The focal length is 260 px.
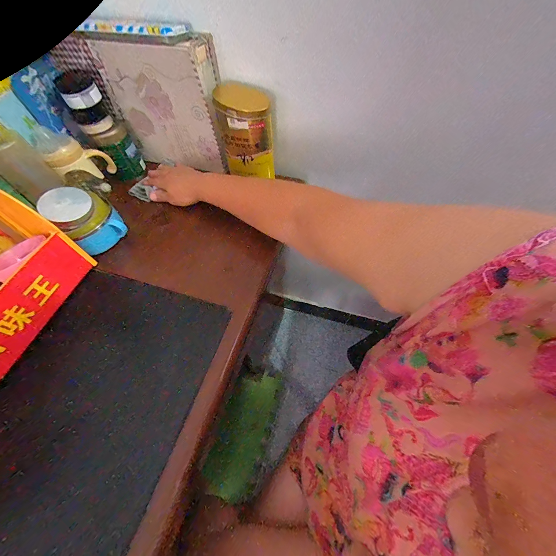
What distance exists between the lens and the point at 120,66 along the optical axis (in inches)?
17.05

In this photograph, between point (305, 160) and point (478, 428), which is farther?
point (305, 160)

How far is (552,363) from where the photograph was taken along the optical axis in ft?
0.480

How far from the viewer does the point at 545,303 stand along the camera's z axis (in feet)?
0.471

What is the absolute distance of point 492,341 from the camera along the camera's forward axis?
0.546 feet

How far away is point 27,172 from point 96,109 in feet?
0.565

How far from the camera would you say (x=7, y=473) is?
36.5cm

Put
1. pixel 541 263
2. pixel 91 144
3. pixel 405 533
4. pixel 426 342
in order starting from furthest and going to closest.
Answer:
pixel 91 144, pixel 405 533, pixel 426 342, pixel 541 263

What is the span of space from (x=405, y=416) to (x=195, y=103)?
55.0cm

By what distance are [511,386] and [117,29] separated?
634 mm

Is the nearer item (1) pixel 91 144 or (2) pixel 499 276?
(2) pixel 499 276

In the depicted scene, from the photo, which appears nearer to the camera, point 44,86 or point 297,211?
point 297,211

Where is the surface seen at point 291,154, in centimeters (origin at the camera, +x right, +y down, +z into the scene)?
(2.7, -25.7, 53.9)

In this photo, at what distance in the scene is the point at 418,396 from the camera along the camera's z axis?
0.723 ft

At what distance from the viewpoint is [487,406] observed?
17.3cm

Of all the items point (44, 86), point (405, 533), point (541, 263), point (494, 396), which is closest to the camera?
point (541, 263)

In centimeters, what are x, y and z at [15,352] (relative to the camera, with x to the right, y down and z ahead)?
(-37.7, 10.7, 37.0)

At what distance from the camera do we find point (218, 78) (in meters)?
0.465

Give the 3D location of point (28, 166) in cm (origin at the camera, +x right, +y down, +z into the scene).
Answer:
(-42.7, -19.1, 44.2)

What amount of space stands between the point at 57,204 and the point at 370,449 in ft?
1.889

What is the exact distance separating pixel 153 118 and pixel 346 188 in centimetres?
40.7

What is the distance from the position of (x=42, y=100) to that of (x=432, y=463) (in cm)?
74.6

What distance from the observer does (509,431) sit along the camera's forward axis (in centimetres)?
16.6
